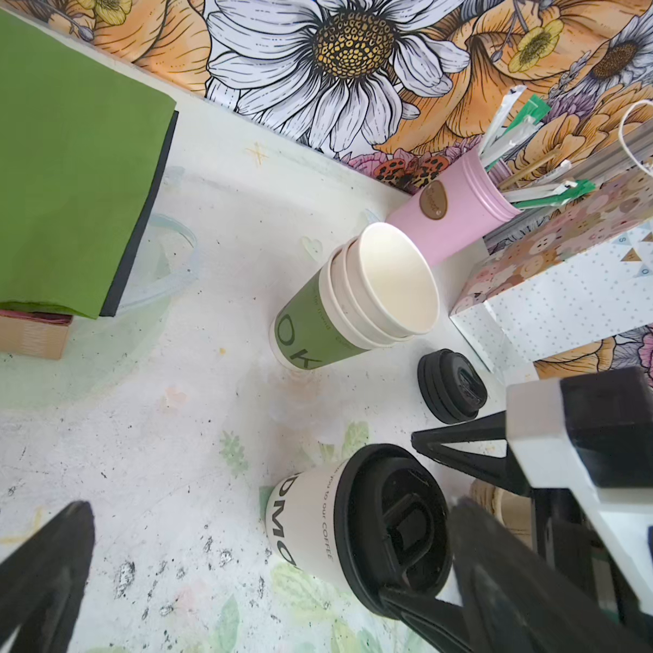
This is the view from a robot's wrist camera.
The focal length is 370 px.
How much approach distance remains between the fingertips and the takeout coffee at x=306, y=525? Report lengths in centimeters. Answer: Approximately 9.6 cm.
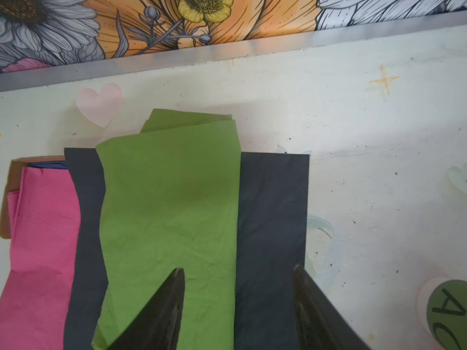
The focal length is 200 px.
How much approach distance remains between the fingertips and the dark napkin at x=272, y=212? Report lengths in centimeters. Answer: Approximately 5.9 cm.
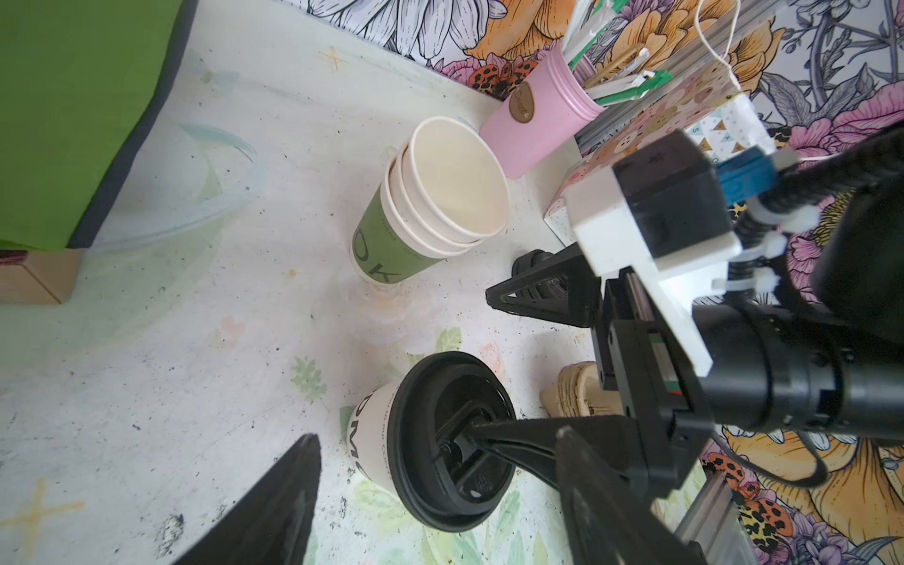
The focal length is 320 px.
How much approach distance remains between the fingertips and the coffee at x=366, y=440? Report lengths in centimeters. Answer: Approximately 7.8 cm.
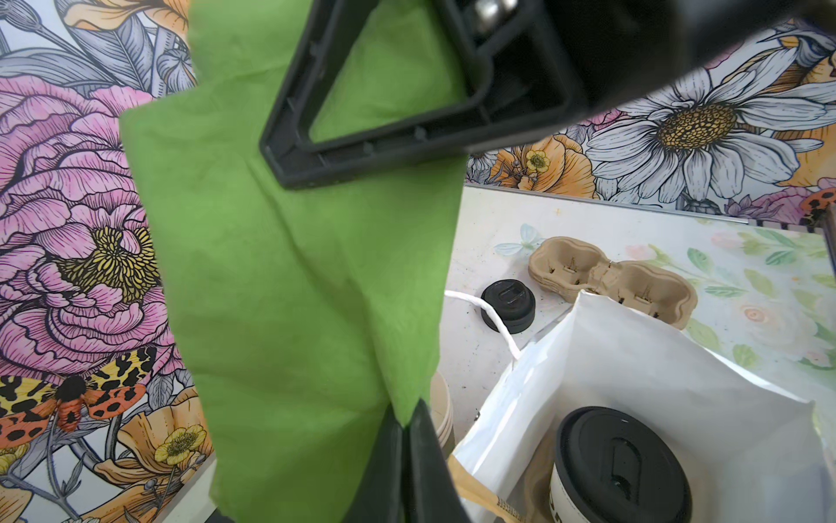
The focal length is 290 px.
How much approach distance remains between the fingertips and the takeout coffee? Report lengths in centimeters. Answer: Approximately 6.5 cm.
